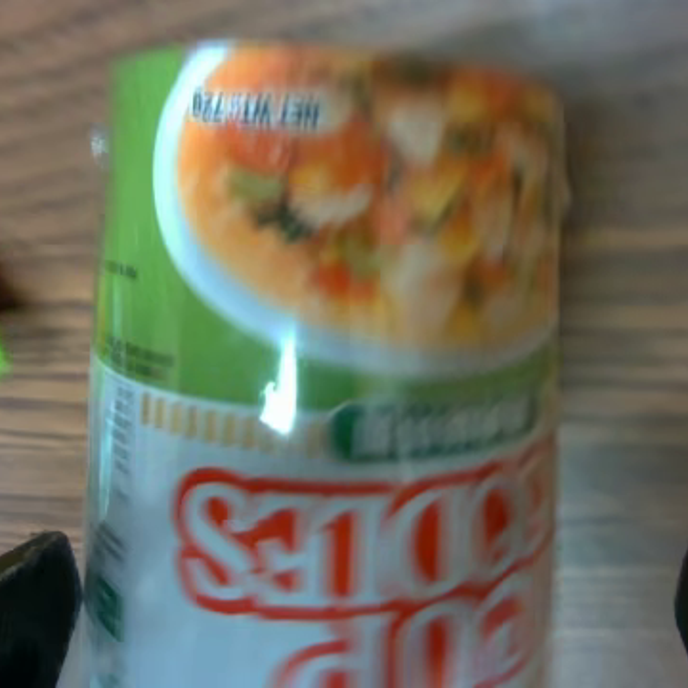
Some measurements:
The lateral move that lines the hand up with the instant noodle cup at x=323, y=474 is 6 millimetres left.
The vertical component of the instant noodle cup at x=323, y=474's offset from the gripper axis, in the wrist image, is 25 millimetres up.
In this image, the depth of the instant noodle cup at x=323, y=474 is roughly 76 millimetres.
